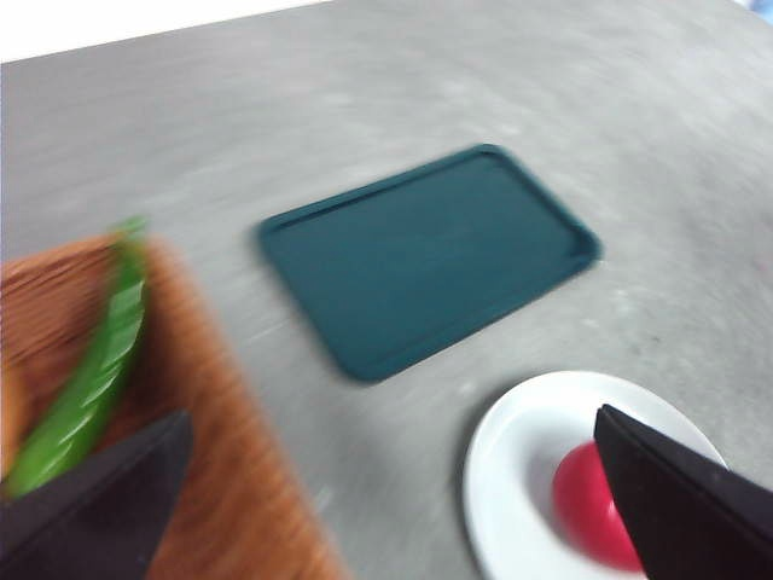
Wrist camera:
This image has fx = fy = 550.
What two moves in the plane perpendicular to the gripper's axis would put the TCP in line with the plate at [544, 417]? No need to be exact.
Right: 10 centimetres and down: 15 centimetres
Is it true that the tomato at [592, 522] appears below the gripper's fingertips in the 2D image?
Yes
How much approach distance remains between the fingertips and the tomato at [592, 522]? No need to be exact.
About 13 centimetres
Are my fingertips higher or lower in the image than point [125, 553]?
Higher
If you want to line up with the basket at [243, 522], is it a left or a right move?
Left
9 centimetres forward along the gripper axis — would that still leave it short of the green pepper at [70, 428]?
Yes
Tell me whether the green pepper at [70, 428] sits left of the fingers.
Yes
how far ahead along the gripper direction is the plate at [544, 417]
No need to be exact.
About 22 centimetres
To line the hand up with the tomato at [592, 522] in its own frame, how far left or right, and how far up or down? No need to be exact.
Right: 11 centimetres and down: 15 centimetres
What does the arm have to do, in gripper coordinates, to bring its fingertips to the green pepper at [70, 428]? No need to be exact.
Left: 17 centimetres, down: 10 centimetres and forward: 14 centimetres
